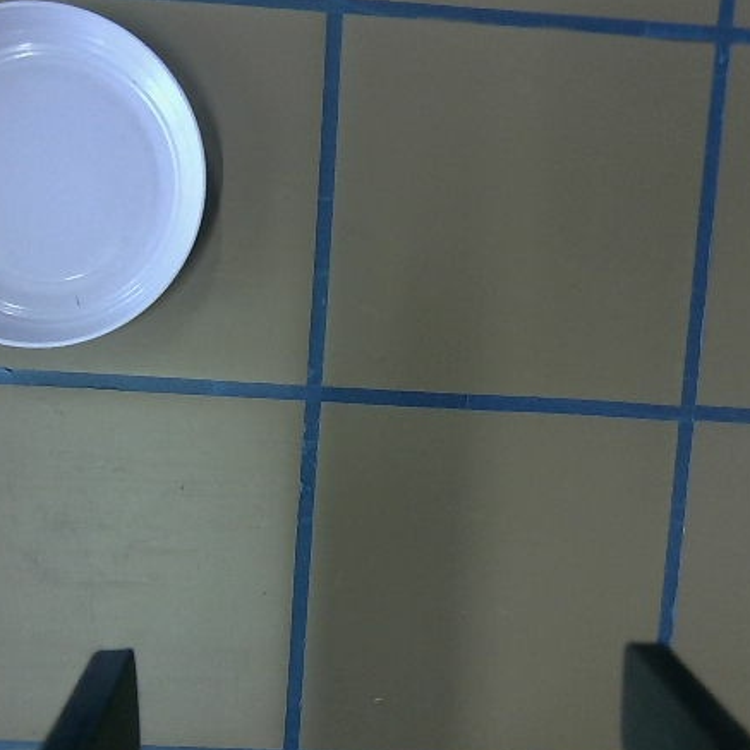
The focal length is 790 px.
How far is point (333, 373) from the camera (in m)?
0.50
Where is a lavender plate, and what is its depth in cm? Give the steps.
Location: (33, 172)
Edge pixels: (32, 0), (32, 347)
Span in the image = 347 - 0 = 347 px
Real span ≈ 20.0 cm
Depth = focal length × real span / span in the image = 790 × 20.0 / 347 = 45.5 cm
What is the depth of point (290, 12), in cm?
48.3
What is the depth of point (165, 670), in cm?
50.9
